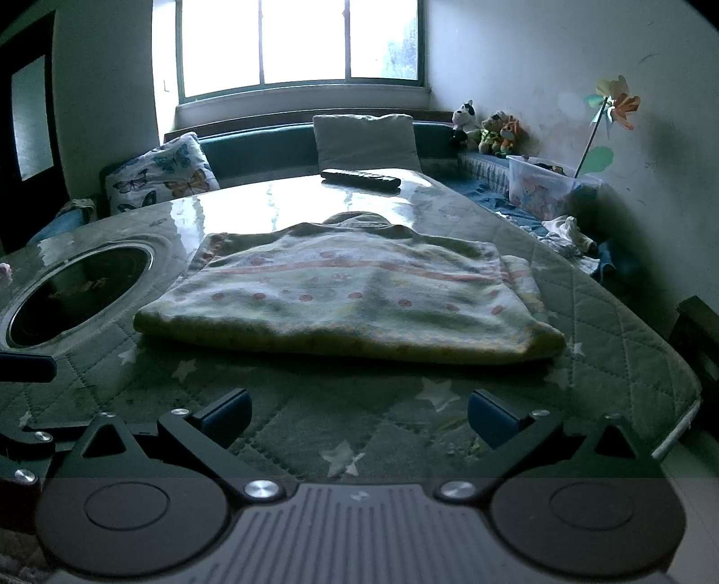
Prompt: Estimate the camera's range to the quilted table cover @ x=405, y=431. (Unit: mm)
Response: about 169 mm

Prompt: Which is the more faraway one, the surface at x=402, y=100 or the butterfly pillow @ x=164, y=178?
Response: the surface at x=402, y=100

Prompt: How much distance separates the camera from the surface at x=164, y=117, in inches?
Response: about 66.4 in

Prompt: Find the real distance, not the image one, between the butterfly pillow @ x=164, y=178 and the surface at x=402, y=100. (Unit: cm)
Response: about 201.2 cm

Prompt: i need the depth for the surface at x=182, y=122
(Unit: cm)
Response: about 201.7 cm

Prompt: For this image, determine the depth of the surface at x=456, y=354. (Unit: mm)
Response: about 201 mm

